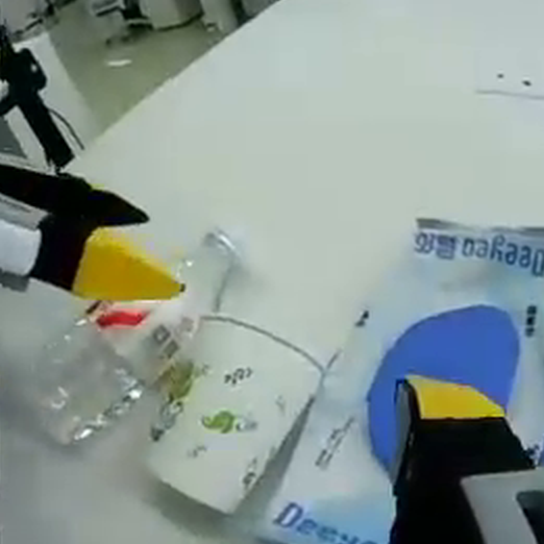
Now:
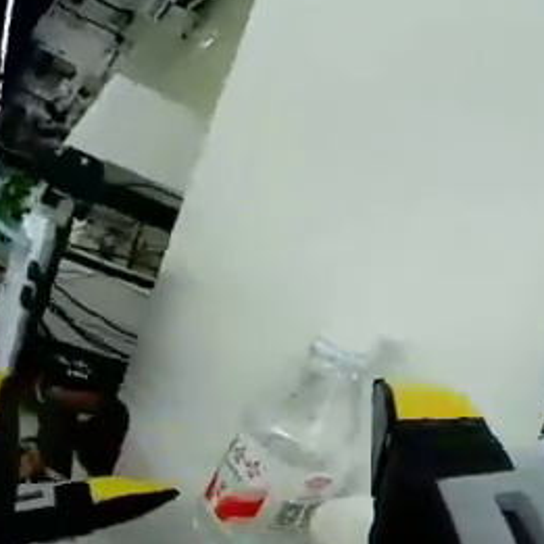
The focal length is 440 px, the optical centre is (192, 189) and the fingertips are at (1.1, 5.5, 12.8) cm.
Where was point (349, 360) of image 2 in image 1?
[234, 249]
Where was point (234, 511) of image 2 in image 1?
[117, 320]
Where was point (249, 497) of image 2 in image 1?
[135, 311]
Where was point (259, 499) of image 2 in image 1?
[145, 313]
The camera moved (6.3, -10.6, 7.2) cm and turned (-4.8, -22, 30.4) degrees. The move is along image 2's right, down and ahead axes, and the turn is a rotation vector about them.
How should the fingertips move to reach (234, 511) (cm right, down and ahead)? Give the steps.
Match in image 1: (117, 320)
Lens distortion: too large to triangulate
Depth ≈ 15.7 cm
Right of the camera ≈ 1.9 cm
Down from the camera ≈ 14.4 cm
Offset = (right, down, depth) - fingertips = (1.9, 14.4, 15.7) - (1.1, 5.5, 12.8) = (0.8, 8.9, 2.9) cm
Between the fingers? no
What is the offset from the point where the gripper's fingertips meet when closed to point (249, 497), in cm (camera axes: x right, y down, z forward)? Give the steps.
Match in image 1: (135, 311)
Lens distortion: too large to triangulate
Depth ≈ 15.6 cm
Right of the camera ≈ 2.5 cm
Down from the camera ≈ 13.4 cm
Offset = (right, down, depth) - fingertips = (2.5, 13.4, 15.6) - (1.1, 5.5, 12.8) = (1.4, 7.9, 2.8) cm
Between the fingers? no
